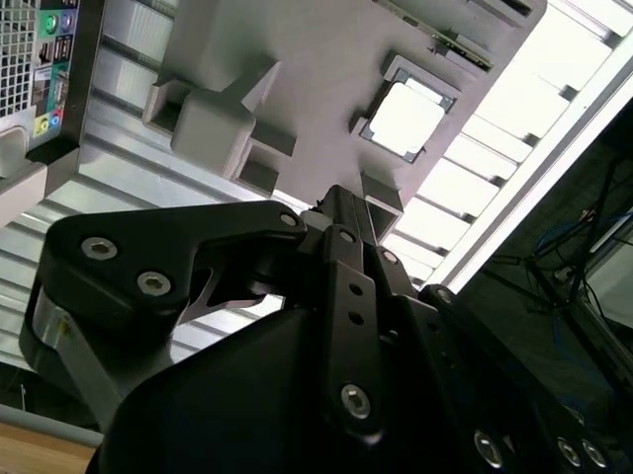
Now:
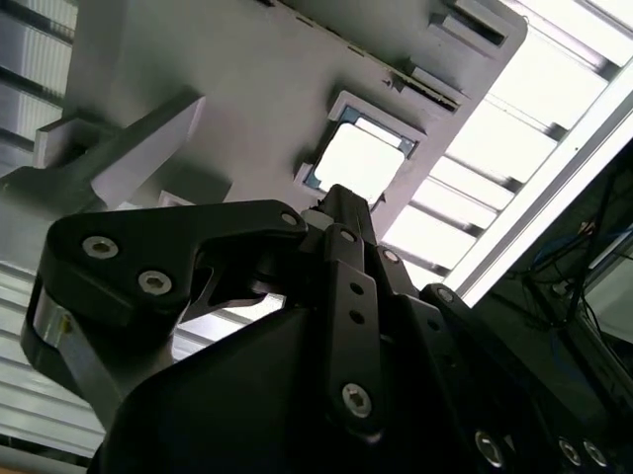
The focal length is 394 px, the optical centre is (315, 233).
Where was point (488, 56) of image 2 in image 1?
[516, 26]
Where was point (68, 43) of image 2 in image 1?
[170, 18]
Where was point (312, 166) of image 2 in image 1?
[367, 120]
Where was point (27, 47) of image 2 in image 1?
[134, 22]
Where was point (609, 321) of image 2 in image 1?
[611, 306]
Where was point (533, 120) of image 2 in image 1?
[549, 83]
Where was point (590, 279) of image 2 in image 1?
[591, 265]
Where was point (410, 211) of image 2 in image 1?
[444, 164]
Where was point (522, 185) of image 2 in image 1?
[539, 140]
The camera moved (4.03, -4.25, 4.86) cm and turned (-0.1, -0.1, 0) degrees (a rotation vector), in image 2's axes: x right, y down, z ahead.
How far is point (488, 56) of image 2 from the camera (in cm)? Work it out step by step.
In image 1: (516, 26)
Lens distortion: small
With the camera's turn undone = (516, 26) rotated by (0.1, 0.1, 0) degrees = (517, 25)
Disparity in y = 25 - 56 = -31 px
Pixels from centre = 25 - 233 = -208 px
Depth = (focal length * move down - pixels from centre * move ahead) / disparity = (394 * (-4.25) - (-208) * 4.86) / (-31) = (-1674.5 - (-1010.88)) / (-31) = -663.62 / (-31) = 21.4 cm
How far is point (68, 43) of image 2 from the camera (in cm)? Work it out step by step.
In image 1: (170, 18)
Lens distortion: small
With the camera's turn undone = (170, 18) rotated by (0.1, 0.1, 0) degrees = (171, 17)
Disparity in x = 171 - 68 = 103 px
Pixels from centre = 171 - 315 = -144 px
Depth = (focal length * move right - pixels from centre * move ahead) / disparity = (394 * 4.03 - (-144) * 4.86) / 103 = (1587.82 - (-699.84)) / 103 = 2287.66 / 103 = 22.2 cm
